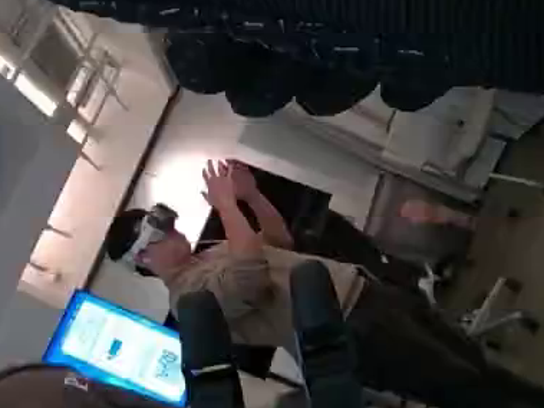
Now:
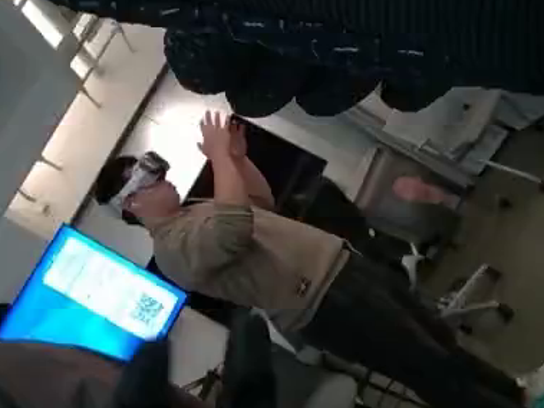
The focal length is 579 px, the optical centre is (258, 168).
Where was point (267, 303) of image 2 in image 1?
[289, 342]
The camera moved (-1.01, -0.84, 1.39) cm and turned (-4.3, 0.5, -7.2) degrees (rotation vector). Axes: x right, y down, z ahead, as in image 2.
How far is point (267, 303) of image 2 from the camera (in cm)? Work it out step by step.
Match in image 1: (289, 342)
Lens distortion: small
Without the rotation = (289, 342) rotated by (4.3, -0.5, 7.2) degrees = (264, 298)
Disparity in y = 298 - 303 = -5 px, too small to triangulate
Depth by eye ≈ 128.0 cm
